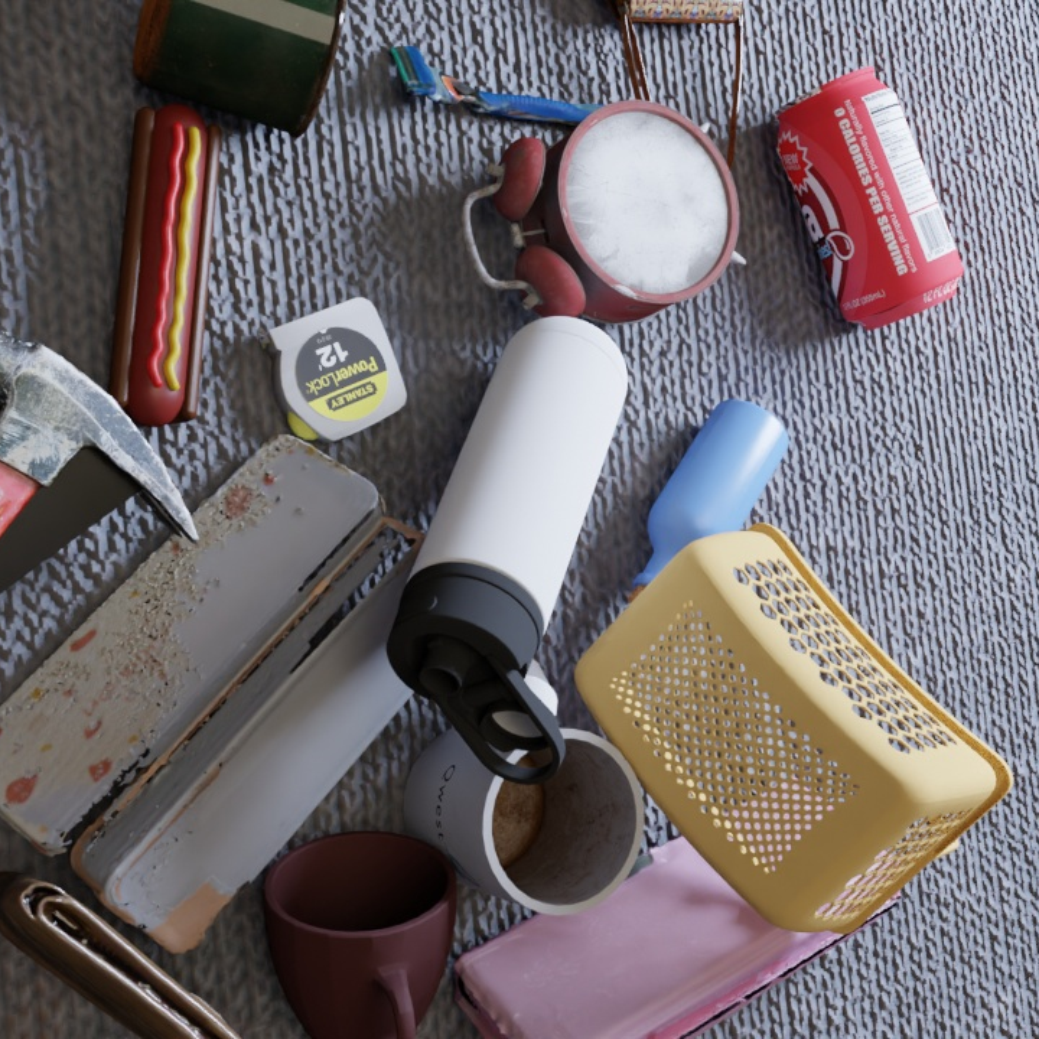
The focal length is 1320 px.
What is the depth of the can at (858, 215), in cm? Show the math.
Edges: (821, 85), (911, 315)
Physical size parallel to the image plane ≈ 14.8 cm
Size in the image = √((911 - 821)² + (315 - 85)²) = 247 px
Distance = focal length · physical size / size in the image = 1320 · 14.8 / 247 = 79.1 cm
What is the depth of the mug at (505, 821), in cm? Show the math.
Edges: (402, 814), (644, 814)
Physical size parallel to the image plane ≈ 11.8 cm
Size in the image = 644 - 402 = 242 px
Distance = focal length · physical size / size in the image = 1320 · 11.8 / 242 = 64.4 cm
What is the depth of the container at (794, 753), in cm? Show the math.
Edges: (645, 585), (924, 869)
Physical size parallel to the image plane ≈ 20.1 cm
Size in the image = √((924 - 645)² + (869 - 585)²) = 398 px
Distance = focal length · physical size / size in the image = 1320 · 20.1 / 398 = 66.7 cm
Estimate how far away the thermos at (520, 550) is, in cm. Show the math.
Edges: (561, 315), (485, 768)
Physical size parallel to the image plane ≈ 21.8 cm
Size in the image = √((561 - 485)² + (768 - 315)²) = 459 px
Distance = focal length · physical size / size in the image = 1320 · 21.8 / 459 = 62.7 cm
